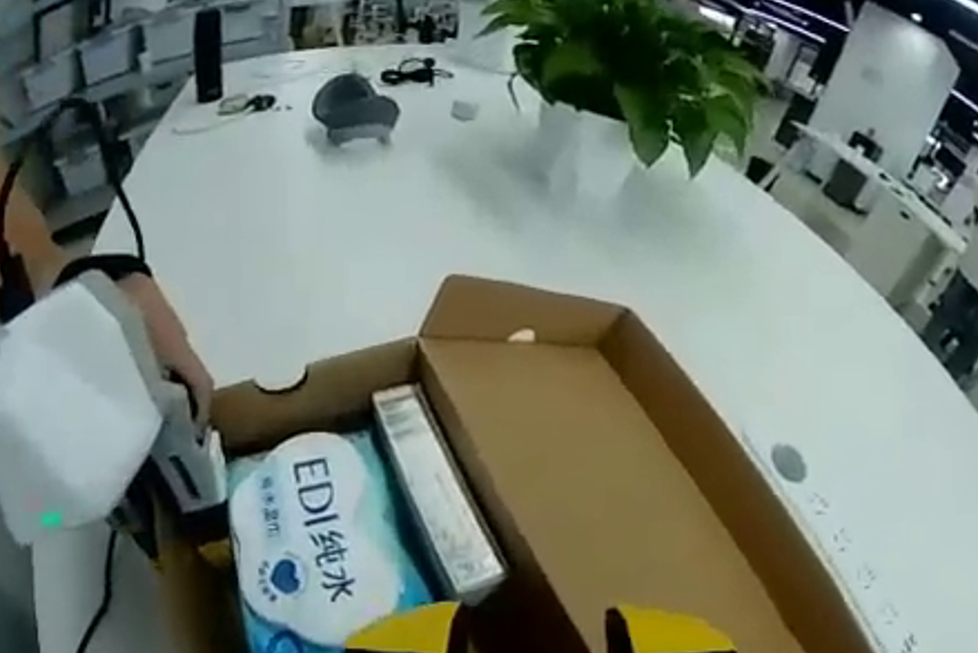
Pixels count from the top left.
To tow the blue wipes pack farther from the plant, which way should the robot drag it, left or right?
left
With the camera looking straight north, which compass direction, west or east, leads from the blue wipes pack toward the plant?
east
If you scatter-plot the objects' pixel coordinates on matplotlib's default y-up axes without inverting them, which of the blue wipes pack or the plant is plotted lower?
the plant
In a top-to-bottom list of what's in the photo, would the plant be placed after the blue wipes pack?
no
